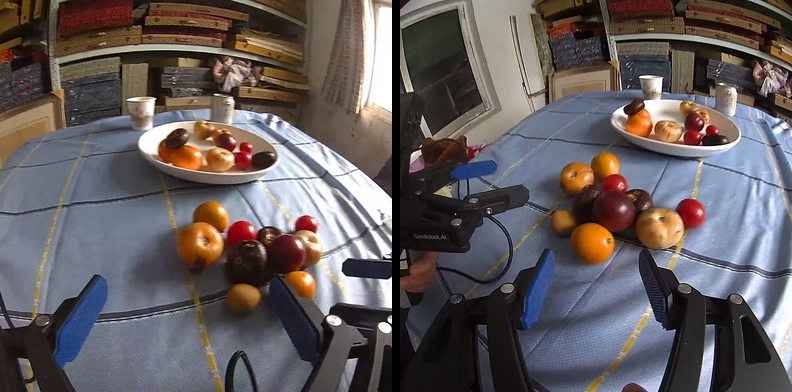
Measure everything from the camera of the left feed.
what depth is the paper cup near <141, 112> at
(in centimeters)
46.1 centimeters

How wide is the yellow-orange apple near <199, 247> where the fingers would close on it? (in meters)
0.044 meters

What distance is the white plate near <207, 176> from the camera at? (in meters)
0.271 meters

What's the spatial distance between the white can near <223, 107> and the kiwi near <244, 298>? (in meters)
0.518 meters

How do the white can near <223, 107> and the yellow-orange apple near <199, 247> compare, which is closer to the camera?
the yellow-orange apple

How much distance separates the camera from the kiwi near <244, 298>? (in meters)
0.154 meters

